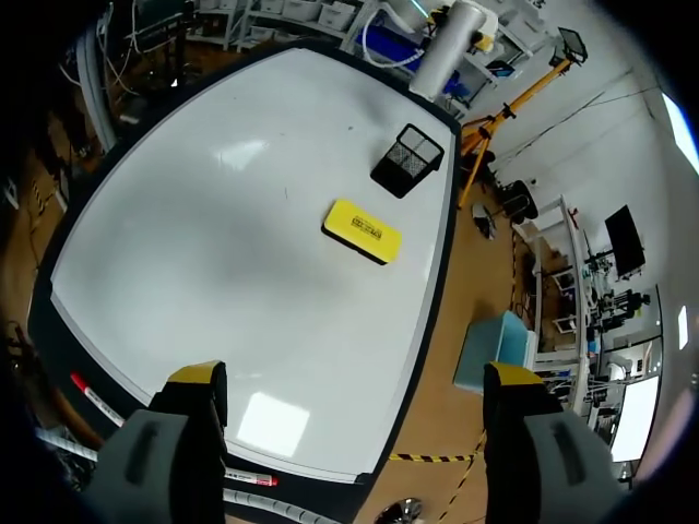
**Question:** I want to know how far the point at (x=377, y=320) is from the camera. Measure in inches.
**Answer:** Approx. 12.1 in.

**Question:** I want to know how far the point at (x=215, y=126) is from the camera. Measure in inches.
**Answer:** Approx. 11.3 in.

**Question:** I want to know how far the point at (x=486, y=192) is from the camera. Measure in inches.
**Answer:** Approx. 81.8 in.

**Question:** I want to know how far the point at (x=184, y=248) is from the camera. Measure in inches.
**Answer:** Approx. 9.0 in.

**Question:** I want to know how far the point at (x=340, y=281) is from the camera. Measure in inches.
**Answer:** Approx. 11.9 in.

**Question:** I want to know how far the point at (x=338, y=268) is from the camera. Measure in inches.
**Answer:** Approx. 12.1 in.

